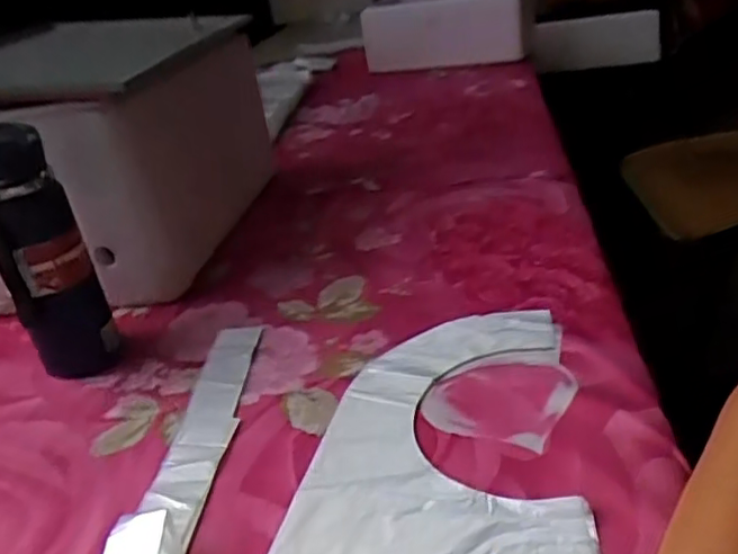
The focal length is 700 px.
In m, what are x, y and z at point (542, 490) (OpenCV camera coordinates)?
(0.118, 0.145, 0.472)

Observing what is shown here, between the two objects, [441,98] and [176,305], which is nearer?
[176,305]

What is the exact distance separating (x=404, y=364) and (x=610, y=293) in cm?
22.1

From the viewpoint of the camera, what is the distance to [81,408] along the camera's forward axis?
63.0cm

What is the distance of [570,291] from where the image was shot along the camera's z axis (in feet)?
2.26

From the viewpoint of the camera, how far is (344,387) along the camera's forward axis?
60.7cm

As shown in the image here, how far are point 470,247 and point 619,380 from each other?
10.72 inches

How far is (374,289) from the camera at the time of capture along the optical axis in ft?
2.41

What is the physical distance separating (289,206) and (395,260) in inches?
6.51

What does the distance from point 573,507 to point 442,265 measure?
0.35m

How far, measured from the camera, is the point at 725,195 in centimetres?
119.1

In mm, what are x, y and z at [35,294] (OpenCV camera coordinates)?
(-300, 16, 633)

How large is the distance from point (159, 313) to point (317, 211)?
22.8 centimetres

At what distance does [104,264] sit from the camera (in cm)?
74.5

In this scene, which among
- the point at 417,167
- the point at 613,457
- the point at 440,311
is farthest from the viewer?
the point at 417,167

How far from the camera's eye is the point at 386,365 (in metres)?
0.62

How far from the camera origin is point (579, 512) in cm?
44.8

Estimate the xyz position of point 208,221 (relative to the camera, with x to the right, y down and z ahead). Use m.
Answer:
(-0.193, -0.067, 0.845)

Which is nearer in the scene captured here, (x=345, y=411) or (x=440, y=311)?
(x=345, y=411)

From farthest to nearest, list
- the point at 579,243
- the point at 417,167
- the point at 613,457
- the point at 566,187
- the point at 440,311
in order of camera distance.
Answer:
the point at 417,167, the point at 566,187, the point at 579,243, the point at 440,311, the point at 613,457

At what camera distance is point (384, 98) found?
1315 mm

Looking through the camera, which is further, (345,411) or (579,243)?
(579,243)

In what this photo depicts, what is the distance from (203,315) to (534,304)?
1.130ft
